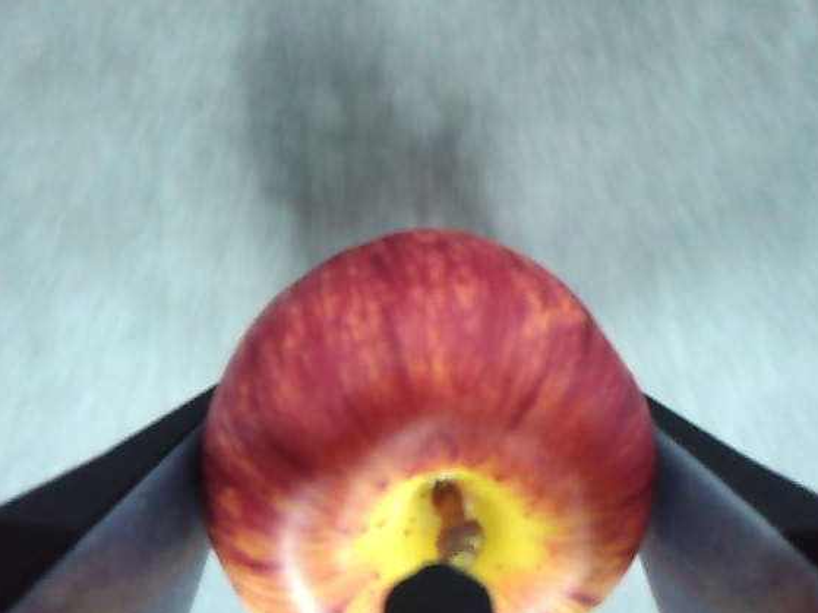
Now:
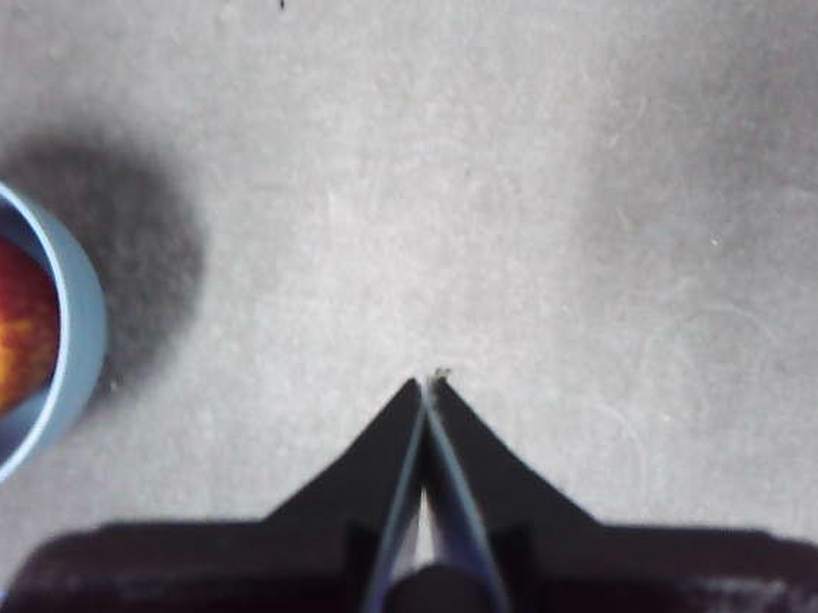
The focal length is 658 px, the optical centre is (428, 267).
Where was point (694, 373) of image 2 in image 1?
out of view
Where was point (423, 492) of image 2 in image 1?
on the gripper
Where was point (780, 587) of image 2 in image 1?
on the gripper
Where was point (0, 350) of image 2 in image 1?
out of view
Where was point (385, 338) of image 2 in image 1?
out of view
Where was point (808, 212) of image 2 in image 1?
out of view
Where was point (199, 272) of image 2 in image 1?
out of view
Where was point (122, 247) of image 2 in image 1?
out of view
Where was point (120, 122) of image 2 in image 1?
out of view
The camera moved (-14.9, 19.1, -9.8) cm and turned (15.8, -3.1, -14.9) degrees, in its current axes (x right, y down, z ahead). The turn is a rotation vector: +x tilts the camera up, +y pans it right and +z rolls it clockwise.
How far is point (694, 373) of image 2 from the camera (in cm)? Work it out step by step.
Match in image 1: out of view, so can't triangulate
Depth by eye ≈ 24.6 cm
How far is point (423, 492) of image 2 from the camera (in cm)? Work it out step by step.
Match in image 1: it moves with the camera, so can't triangulate
Depth by eye ≈ 12.1 cm
